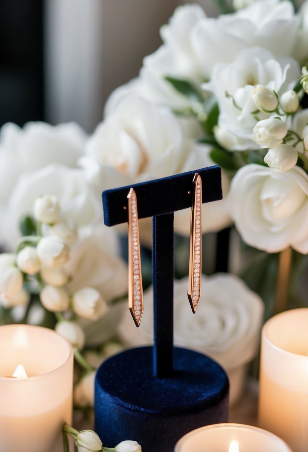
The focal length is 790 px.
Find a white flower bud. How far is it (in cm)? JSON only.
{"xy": [85, 391], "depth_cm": 38.4}
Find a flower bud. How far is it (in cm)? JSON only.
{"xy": [269, 132], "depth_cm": 32.7}
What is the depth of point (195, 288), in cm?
32.7
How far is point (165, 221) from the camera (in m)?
0.333
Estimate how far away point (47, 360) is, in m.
0.359
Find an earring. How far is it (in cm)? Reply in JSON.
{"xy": [195, 244], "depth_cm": 32.5}
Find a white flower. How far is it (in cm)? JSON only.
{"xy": [211, 322], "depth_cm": 41.1}
